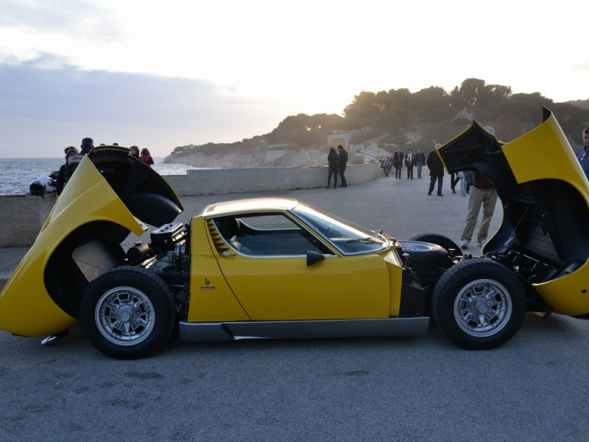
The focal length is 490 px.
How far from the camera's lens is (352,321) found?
4245 mm

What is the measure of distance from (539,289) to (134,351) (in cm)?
360

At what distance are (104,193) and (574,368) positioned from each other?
14.2ft

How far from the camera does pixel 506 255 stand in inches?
209

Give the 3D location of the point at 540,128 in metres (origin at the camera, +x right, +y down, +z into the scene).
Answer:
(2.20, -0.83, 4.39)

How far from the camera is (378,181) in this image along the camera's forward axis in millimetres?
26828

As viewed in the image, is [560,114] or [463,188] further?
[560,114]

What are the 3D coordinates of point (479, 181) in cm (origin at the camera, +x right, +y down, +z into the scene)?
(300, -63, 796)

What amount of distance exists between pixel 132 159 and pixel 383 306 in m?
3.41

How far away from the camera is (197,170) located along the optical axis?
700 inches

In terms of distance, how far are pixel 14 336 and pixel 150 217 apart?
1.89m

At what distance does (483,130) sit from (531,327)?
199 centimetres

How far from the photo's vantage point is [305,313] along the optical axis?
4241 millimetres

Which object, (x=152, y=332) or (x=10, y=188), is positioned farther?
(x=10, y=188)

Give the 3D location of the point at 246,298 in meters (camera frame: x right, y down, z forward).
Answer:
(-0.41, 0.66, 4.22)

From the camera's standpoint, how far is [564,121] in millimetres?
66740

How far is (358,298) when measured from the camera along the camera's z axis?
421 cm

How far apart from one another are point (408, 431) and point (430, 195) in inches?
598

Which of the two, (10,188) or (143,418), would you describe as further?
(10,188)

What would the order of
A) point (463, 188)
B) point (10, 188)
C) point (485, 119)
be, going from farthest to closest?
point (485, 119)
point (10, 188)
point (463, 188)

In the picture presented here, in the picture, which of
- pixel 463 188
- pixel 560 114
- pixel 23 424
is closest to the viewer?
pixel 23 424

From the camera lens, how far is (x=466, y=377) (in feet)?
12.3

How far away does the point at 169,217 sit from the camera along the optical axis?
5.98 meters
